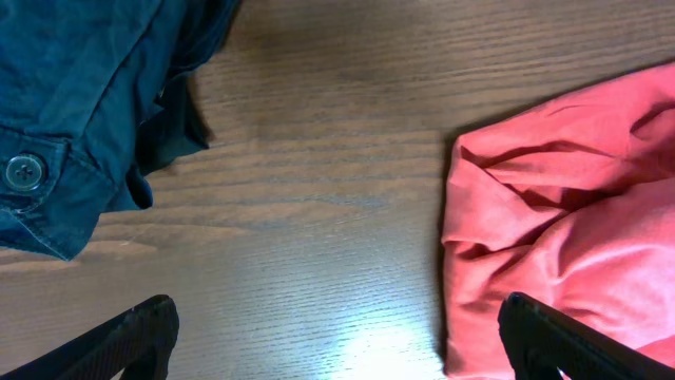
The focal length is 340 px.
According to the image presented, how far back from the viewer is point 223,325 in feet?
0.88

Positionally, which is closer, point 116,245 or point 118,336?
point 118,336

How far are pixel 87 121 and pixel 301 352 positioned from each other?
0.698ft

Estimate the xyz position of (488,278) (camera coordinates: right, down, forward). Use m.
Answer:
(0.117, 0.069, 0.269)

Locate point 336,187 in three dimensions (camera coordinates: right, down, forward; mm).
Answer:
(-3, -3, 268)

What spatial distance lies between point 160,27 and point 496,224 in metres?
0.26

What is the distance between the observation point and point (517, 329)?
88 mm

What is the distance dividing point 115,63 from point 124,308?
0.19 meters

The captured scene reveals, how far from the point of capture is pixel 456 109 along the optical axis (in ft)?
0.89

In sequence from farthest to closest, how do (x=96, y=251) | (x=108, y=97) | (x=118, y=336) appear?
(x=96, y=251)
(x=108, y=97)
(x=118, y=336)

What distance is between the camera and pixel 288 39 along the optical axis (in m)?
0.27

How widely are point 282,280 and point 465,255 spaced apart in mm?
145

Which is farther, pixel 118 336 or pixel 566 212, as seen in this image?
pixel 566 212

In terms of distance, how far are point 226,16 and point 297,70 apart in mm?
62

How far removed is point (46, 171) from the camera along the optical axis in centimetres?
16.1

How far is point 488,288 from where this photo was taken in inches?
10.60

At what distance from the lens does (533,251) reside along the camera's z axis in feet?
0.87

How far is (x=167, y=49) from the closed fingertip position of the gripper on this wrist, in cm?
16.2

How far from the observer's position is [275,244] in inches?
10.53

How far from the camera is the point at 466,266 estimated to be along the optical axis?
0.27 metres

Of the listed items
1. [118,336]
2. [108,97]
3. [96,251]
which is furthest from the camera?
[96,251]

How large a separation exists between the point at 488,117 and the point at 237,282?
0.776 ft

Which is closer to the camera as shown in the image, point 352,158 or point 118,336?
point 118,336

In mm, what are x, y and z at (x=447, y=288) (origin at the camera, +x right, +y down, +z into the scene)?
(84, 77, 269)

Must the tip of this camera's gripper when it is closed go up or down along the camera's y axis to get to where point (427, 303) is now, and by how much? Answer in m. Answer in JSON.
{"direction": "down", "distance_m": 0.056}

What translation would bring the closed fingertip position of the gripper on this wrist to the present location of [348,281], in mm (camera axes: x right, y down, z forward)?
(7, 37, 174)

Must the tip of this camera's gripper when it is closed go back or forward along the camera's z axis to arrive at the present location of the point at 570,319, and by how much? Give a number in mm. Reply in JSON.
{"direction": "back", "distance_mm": 21}
